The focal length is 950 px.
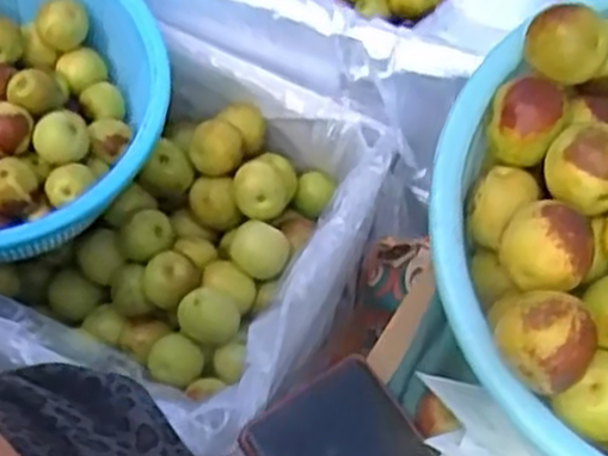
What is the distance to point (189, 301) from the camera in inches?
26.07

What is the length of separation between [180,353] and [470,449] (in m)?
0.318

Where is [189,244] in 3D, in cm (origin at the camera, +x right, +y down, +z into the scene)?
(-8.6, 1.3, 71.6)

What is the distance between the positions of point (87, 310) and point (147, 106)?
0.163 metres

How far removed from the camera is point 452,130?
1.416 ft

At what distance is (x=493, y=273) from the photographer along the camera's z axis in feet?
1.475

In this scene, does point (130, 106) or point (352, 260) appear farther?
point (130, 106)

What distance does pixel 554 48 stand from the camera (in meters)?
0.435

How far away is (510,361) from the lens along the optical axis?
0.381m

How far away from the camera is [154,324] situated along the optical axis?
695 millimetres

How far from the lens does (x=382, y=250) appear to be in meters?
0.705

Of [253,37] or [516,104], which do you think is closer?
[516,104]

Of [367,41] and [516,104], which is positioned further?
[367,41]

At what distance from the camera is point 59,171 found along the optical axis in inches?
25.98

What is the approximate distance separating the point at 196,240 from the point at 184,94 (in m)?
0.123

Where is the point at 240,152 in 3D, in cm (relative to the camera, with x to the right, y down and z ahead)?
(-4.7, -5.5, 71.2)

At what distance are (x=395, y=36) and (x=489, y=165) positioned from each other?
26.9 centimetres

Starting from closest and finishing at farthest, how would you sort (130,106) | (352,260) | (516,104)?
(516,104), (352,260), (130,106)

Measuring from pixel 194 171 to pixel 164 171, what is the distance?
0.90 inches

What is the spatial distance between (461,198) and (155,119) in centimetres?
33.1

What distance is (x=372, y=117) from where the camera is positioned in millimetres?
730

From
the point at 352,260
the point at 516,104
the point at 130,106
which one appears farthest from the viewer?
the point at 130,106

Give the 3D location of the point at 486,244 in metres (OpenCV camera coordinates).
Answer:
(0.086, 0.008, 0.447)
